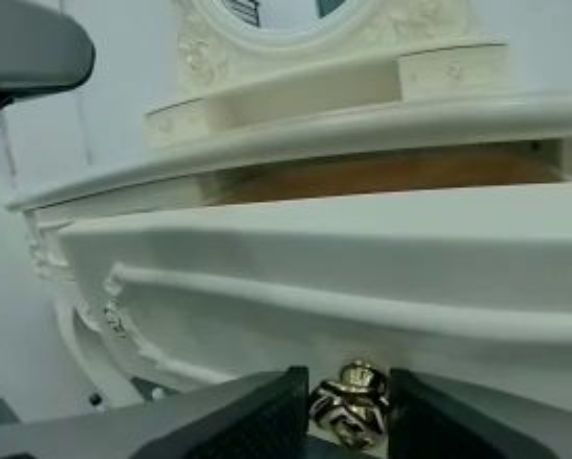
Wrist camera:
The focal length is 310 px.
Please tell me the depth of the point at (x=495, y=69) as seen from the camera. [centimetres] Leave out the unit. 33.4
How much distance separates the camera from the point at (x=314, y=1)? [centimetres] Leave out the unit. 54.3
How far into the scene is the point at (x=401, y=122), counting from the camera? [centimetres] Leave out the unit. 16.7
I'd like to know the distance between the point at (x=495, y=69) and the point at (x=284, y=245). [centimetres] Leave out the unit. 42.5
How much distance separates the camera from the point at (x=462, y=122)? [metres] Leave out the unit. 0.149
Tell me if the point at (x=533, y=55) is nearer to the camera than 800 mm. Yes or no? Yes.
